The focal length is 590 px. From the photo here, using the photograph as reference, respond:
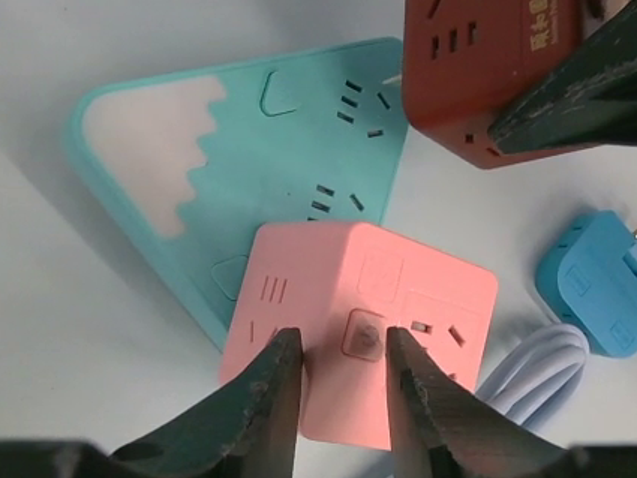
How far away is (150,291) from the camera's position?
0.757 feet

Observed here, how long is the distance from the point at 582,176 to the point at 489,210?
0.059 metres

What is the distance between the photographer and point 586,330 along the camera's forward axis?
27.3 centimetres

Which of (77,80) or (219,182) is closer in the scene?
(219,182)

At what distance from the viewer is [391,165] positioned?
9.10 inches

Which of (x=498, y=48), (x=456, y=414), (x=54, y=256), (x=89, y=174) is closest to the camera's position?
(x=456, y=414)

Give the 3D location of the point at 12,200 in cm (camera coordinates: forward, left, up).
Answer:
(21.9, 11.1, 1.4)

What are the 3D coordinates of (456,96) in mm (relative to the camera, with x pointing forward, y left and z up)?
(172, -40, 42)

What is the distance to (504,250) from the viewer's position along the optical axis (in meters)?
0.277

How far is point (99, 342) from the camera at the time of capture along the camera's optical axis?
0.735 ft

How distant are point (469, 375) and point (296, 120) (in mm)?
107

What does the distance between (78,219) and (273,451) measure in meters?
0.162

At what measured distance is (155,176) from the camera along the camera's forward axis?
19.1 cm

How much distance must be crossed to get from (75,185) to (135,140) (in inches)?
2.03

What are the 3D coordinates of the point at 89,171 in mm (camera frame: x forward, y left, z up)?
(187, 71, 21)

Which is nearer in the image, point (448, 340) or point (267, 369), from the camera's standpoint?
point (267, 369)

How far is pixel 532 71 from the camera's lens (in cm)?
15.4

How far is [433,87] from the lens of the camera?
7.01 inches

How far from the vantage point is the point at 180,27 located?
0.791 feet

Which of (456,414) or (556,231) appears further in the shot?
(556,231)

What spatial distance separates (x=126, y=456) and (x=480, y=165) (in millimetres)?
156

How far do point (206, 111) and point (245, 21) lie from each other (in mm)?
70

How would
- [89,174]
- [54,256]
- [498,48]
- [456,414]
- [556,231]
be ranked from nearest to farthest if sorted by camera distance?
[456,414] → [498,48] → [89,174] → [54,256] → [556,231]
